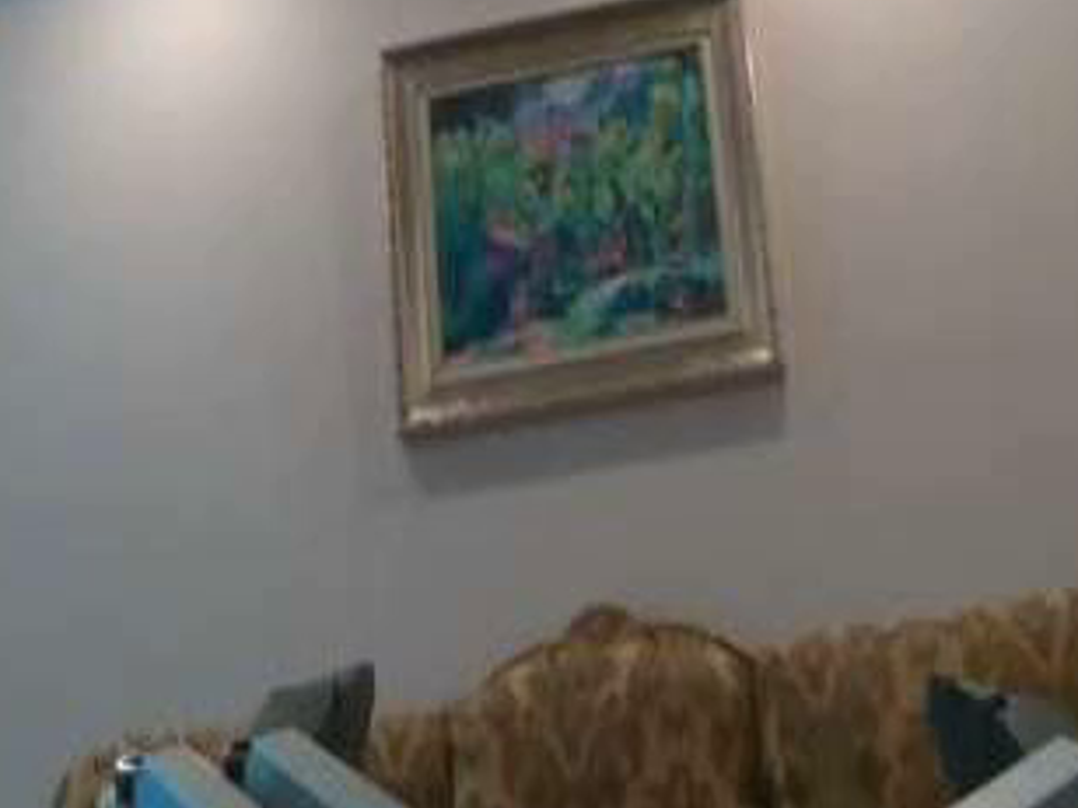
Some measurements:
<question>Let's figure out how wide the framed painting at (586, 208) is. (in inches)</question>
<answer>Approximately 30.8 inches.</answer>
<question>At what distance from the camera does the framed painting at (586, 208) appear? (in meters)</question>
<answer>It's about 2.384 meters away.</answer>
